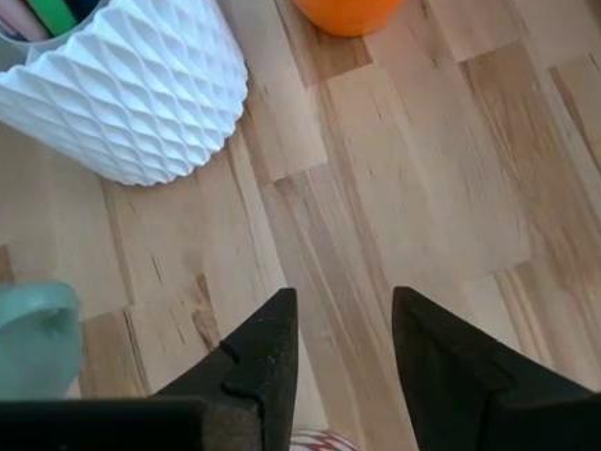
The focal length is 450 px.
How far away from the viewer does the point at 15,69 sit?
0.497 feet

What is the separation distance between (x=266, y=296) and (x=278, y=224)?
4.1 cm

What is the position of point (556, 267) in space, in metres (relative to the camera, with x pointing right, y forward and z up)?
(0.132, 0.226, -0.022)

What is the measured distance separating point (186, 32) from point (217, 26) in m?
0.033

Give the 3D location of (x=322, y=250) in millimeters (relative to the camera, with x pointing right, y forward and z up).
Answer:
(12, 249, -14)

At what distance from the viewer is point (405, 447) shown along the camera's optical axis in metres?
0.221

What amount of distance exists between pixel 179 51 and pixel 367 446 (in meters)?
0.208

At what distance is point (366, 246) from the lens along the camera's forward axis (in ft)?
0.804

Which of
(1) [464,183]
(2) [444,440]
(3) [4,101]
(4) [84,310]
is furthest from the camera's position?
(4) [84,310]

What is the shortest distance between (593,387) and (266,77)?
0.245 meters

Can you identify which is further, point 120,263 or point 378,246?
point 120,263

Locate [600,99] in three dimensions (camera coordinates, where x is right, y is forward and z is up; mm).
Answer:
(164, 240, 69)

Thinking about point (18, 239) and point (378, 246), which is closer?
point (378, 246)

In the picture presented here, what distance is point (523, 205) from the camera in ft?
0.772

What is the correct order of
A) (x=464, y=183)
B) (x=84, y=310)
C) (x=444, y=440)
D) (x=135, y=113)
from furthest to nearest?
(x=84, y=310) → (x=464, y=183) → (x=135, y=113) → (x=444, y=440)

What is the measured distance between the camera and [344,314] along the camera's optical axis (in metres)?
0.239

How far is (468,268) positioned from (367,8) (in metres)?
0.150

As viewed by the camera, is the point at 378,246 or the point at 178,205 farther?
the point at 178,205

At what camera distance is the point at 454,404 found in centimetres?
7.0

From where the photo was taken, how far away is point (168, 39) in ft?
0.593

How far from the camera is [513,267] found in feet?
0.754

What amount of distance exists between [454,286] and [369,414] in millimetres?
80

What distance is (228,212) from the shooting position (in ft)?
0.863
